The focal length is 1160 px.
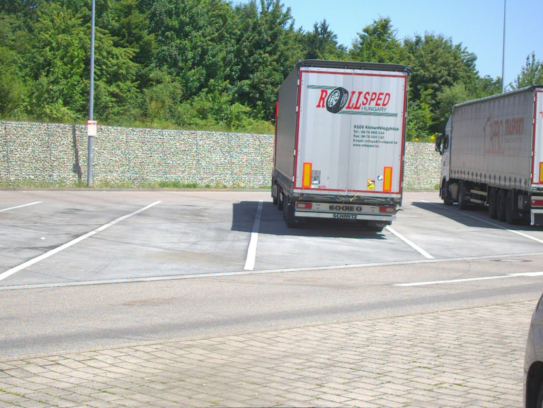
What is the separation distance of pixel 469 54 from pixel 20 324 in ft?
211

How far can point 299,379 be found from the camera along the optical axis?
8059 mm

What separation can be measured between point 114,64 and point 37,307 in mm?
40513

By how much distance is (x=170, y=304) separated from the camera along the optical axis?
1372 cm

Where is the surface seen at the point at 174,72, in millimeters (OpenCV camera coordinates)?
(-4532, -6072, 54289)

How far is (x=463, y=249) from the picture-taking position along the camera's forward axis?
24804mm

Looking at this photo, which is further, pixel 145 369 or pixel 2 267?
pixel 2 267

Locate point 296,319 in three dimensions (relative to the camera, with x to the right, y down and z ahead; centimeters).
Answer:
(26, 121, 1228)

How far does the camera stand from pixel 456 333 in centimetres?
1048

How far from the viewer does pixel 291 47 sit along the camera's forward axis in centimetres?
6148

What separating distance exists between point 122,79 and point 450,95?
24.4 m

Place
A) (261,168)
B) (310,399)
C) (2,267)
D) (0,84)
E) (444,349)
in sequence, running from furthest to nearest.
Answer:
(261,168) → (0,84) → (2,267) → (444,349) → (310,399)

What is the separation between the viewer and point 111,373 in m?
8.09

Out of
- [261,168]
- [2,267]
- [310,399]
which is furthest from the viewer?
[261,168]

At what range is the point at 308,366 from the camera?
850cm

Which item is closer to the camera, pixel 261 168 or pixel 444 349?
pixel 444 349

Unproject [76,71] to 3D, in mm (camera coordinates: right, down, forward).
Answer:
(-8586, -5781, 51277)

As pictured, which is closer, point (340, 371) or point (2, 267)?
point (340, 371)

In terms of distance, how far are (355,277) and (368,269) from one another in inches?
71.0

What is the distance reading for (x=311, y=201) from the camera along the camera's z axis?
2865 centimetres

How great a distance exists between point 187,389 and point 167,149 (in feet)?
146

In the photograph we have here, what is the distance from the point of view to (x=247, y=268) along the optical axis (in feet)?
63.8

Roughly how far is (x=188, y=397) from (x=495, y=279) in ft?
36.8
